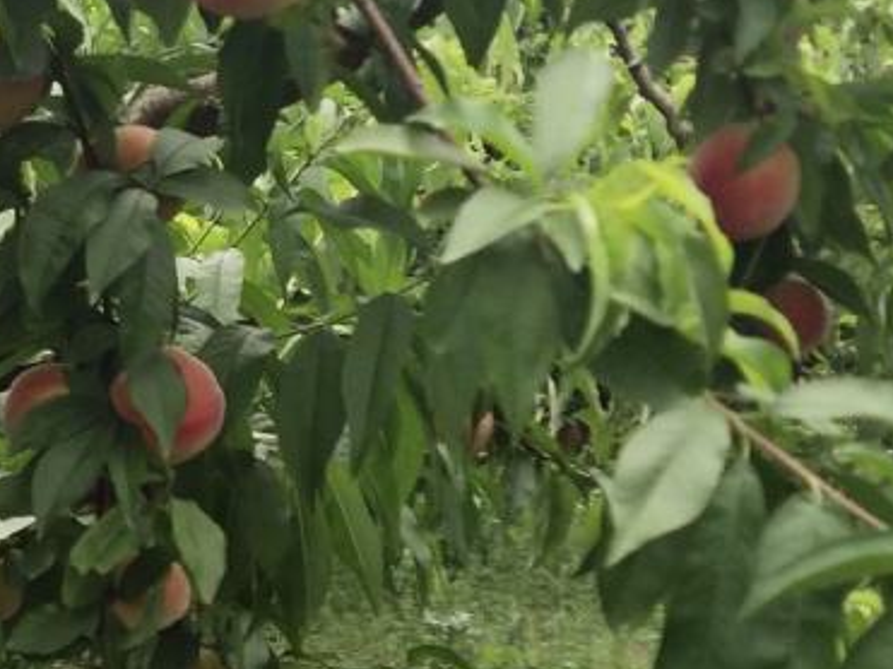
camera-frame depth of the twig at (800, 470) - 1.3 meters
